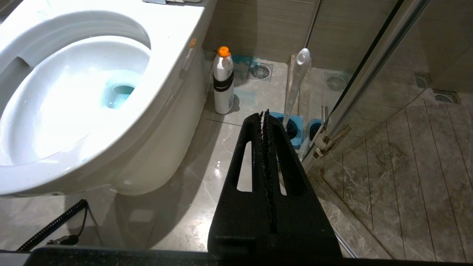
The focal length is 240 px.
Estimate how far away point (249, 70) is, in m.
0.989
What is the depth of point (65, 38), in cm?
55.5
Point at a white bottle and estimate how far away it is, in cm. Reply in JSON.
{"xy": [222, 61], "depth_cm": 68.5}
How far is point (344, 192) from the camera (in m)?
0.712
